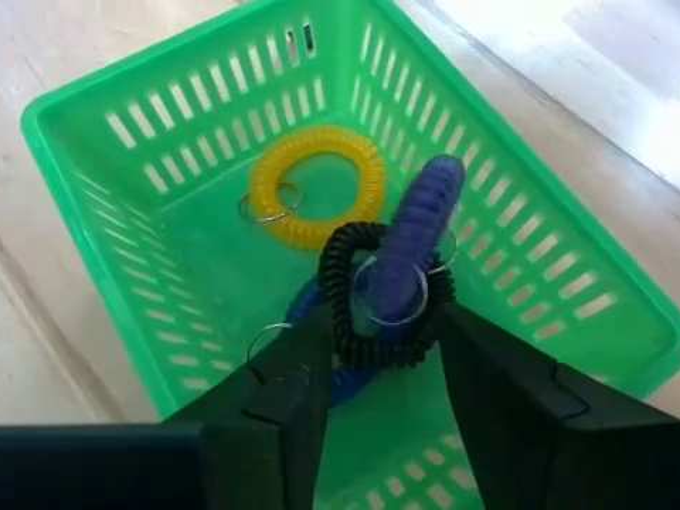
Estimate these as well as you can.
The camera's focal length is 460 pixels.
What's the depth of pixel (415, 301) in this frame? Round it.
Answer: 14 cm
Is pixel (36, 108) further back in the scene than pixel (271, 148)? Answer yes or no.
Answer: no
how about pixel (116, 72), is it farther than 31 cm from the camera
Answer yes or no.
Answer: no
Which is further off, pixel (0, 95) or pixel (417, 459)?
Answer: pixel (0, 95)
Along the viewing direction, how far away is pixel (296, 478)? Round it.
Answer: 7 cm
